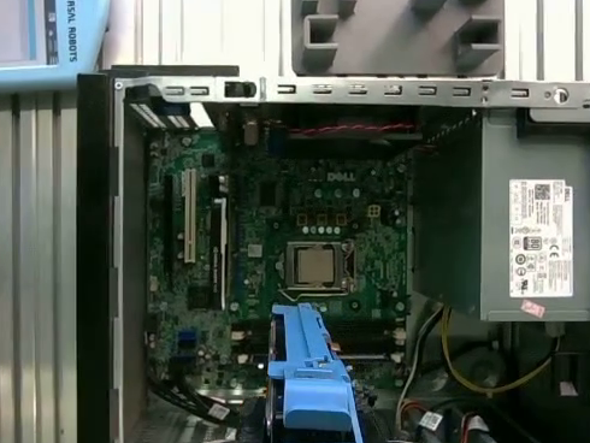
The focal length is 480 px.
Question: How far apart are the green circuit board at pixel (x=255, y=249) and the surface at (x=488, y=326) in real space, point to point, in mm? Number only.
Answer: 240

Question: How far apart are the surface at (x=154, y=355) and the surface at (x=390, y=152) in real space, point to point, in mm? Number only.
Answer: 279

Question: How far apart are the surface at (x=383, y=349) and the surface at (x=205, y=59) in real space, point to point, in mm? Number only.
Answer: 324

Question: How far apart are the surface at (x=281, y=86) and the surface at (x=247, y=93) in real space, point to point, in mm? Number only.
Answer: 21

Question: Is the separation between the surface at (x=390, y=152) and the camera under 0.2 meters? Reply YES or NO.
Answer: NO

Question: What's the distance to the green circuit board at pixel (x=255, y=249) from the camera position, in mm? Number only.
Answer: 446

